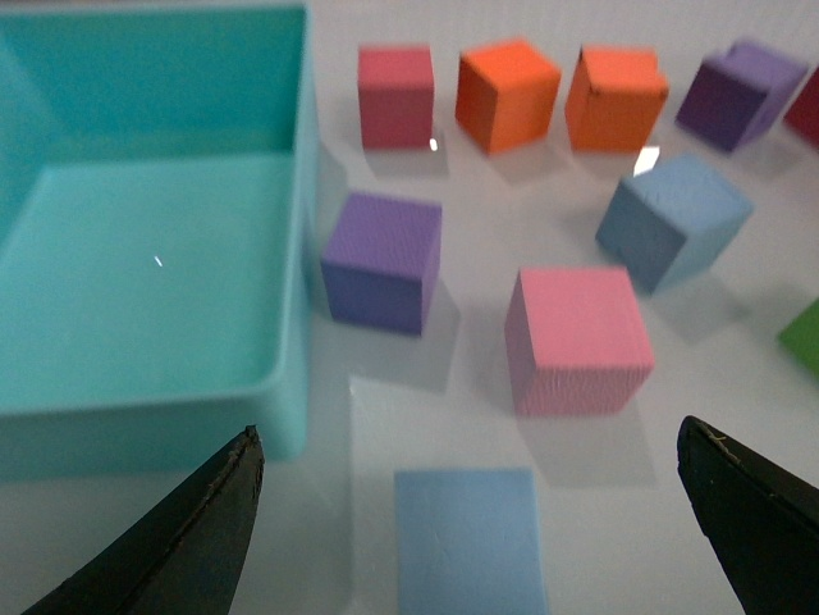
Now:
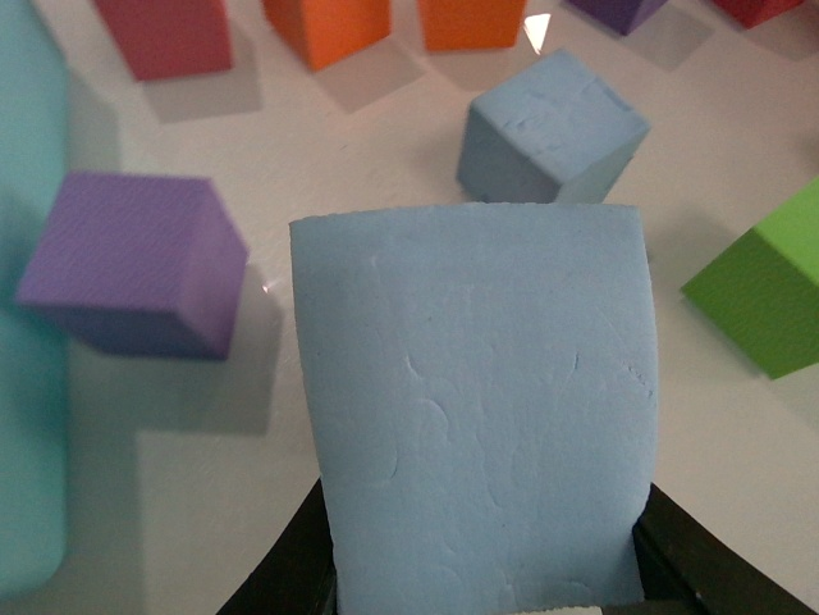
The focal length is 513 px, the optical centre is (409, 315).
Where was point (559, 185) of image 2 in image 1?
[686, 237]
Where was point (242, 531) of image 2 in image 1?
[427, 454]
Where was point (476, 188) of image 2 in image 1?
[612, 245]
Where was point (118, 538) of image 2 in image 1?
[337, 444]
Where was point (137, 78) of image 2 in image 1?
[363, 148]
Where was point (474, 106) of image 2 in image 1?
[622, 183]
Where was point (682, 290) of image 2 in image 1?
[778, 338]
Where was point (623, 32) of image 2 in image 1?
[730, 150]
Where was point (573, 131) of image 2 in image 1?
[697, 205]
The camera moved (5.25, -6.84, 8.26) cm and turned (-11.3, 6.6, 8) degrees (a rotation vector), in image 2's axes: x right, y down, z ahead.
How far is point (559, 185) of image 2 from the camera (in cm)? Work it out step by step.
Match in image 1: (686, 237)
Lens distortion: small
With the camera's turn undone = (686, 237) rotated by (11.3, -6.6, -8) degrees = (607, 101)
Shift in y = 101 - 185 = -84 px
Pixels from centre = 101 - 315 = -214 px
Depth = (focal length * move down - pixels from centre * move ahead) / shift = (513 * (-6.84) - (-214) * 8.26) / (-84) = (-3508.92 - (-1767.64)) / (-84) = -1741.28 / (-84) = 20.7 cm
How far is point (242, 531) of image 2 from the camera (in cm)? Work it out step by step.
Match in image 1: (427, 454)
Lens distortion: small
With the camera's turn undone = (427, 454) rotated by (11.3, -6.6, -8) degrees = (380, 350)
Shift in y = 350 - 531 = -181 px
Pixels from centre = 350 - 315 = 35 px
Depth = (focal length * move down - pixels from centre * move ahead) / shift = (513 * (-6.84) - 35 * 8.26) / (-181) = (-3508.92 - 289.1) / (-181) = -3798.02 / (-181) = 21.0 cm
